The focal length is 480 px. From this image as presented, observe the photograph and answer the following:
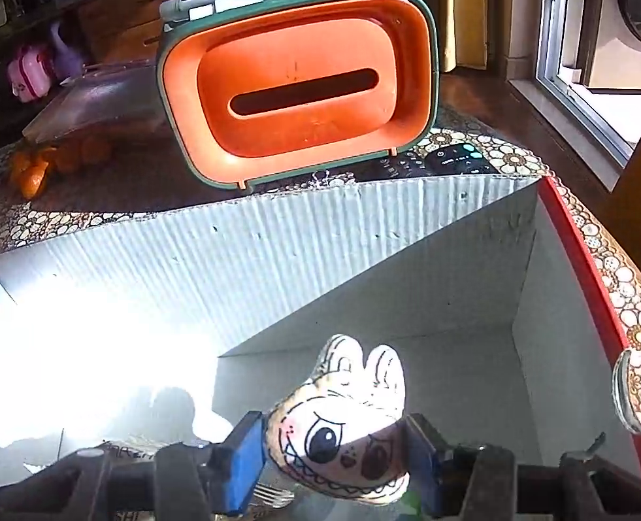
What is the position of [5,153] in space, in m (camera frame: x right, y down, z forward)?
(-0.431, -0.157, 0.557)

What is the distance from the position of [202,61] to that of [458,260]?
0.666 ft

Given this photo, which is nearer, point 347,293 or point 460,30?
point 347,293

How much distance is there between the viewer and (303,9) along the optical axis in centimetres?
27.8

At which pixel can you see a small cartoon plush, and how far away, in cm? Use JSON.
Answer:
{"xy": [344, 432], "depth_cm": 12.4}

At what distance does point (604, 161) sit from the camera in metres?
1.108

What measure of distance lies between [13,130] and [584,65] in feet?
6.730

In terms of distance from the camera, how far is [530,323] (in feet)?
0.731

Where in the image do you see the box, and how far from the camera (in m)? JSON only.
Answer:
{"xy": [41, 347], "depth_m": 0.246}

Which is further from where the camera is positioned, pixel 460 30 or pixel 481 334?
pixel 460 30

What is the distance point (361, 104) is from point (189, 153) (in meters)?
0.126

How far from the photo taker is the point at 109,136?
452 millimetres

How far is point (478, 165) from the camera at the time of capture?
34.9cm

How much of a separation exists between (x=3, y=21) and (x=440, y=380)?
2.114m

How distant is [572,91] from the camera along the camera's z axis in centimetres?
133.7

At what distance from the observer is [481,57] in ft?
4.708

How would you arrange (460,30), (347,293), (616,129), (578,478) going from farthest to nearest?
(460,30)
(616,129)
(347,293)
(578,478)

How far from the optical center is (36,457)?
218 mm

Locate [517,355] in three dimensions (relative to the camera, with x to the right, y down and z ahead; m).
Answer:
(0.107, 0.050, 0.247)
